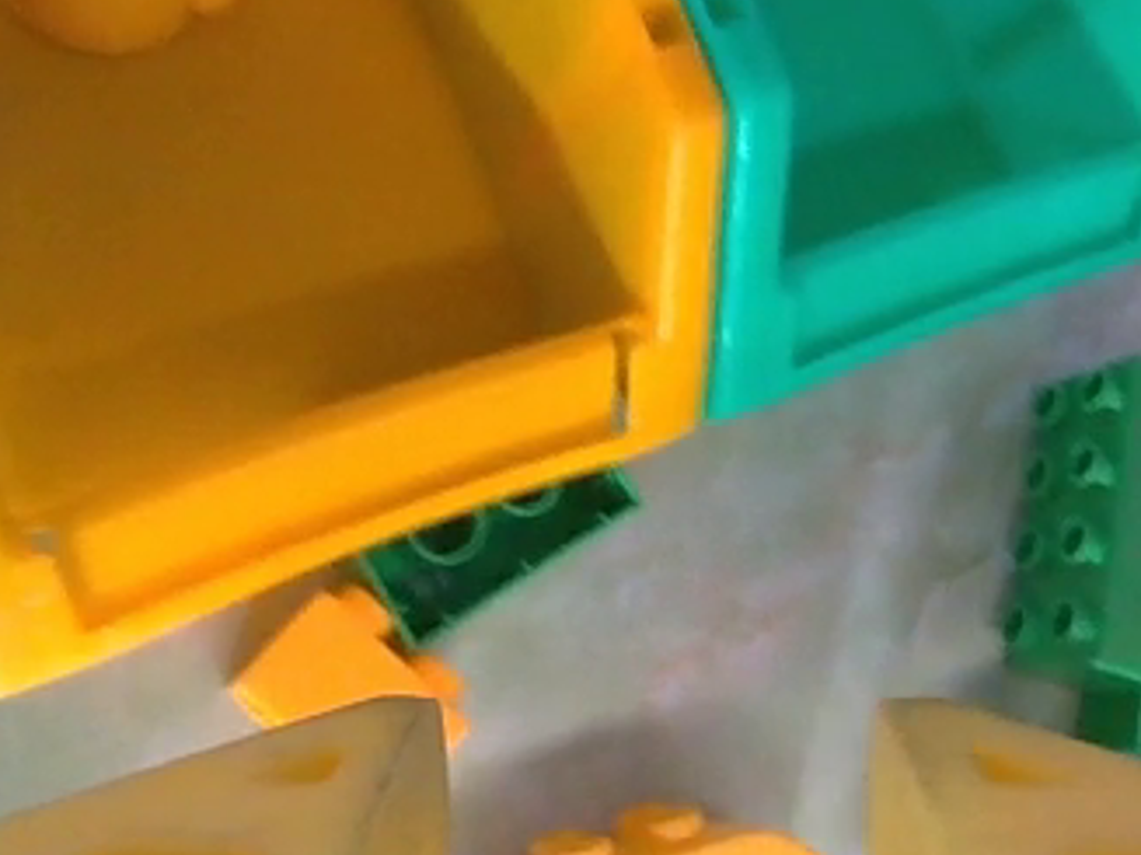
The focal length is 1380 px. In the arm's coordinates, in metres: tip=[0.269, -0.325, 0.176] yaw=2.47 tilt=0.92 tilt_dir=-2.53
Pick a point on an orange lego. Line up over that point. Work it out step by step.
Orange lego: pixel (333, 661)
Where the gripper would land: (331, 721)
Offset right in the image ≈ -0.005 m
Offset up in the image ≈ 0.008 m
Image right, in the arm's axes = (cos(yaw), sin(yaw)) = (cos(2.47), sin(2.47)) = (-0.783, 0.622)
Image up, in the arm's axes = (-sin(yaw), cos(yaw)) = (-0.622, -0.783)
Move = offset right × image right + offset up × image up = -0.005 × (-0.783, 0.622) + 0.008 × (-0.622, -0.783) = (-0.001, -0.009) m
New position = tip + move = (0.269, -0.325) + (-0.001, -0.009) = (0.268, -0.334) m
Length of the move = √((-0.001)² + (-0.009)²) = 0.009 m
Lined up before the move (within 0.02 m)? 0.009 < 0.02, so yes
